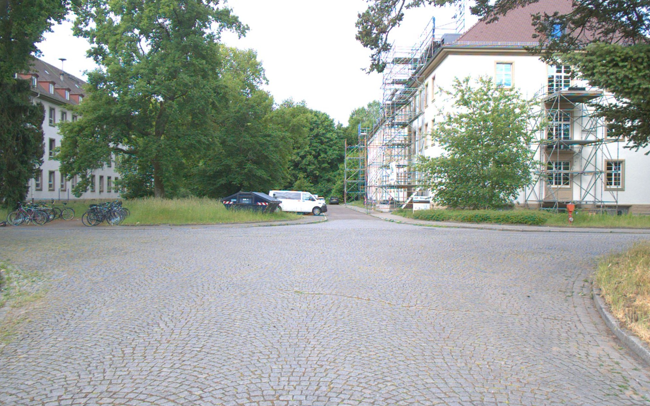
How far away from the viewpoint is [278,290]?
9.13m

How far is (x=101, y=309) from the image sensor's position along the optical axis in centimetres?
774

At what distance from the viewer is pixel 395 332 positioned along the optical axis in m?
6.38

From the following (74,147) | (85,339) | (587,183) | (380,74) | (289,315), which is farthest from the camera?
(74,147)

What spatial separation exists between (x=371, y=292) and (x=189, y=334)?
3456 mm

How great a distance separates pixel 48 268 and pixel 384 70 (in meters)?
9.07

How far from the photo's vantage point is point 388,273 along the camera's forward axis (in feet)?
37.0

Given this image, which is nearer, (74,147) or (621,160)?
(621,160)

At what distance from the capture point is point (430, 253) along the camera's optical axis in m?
15.3

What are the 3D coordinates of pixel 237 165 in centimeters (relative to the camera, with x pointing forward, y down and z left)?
(6547, -417, 1016)

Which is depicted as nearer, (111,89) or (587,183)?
(587,183)

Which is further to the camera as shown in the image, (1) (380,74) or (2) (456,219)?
(2) (456,219)

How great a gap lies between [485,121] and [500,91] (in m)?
4.40

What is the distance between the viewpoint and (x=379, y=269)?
11818mm

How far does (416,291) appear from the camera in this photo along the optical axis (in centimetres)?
911

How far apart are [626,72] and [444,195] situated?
29.9m

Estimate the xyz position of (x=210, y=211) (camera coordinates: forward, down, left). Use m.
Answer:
(32.69, 0.50, 6.67)

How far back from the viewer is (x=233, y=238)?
19.8 m

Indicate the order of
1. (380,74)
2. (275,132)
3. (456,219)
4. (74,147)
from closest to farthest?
1. (380,74)
2. (456,219)
3. (74,147)
4. (275,132)

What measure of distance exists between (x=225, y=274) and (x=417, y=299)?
4.21 meters

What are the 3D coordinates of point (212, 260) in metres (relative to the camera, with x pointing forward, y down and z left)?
(13.37, 1.31, 2.68)

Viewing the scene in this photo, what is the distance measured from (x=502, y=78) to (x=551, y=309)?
3702 cm

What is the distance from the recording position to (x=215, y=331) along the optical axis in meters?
6.36
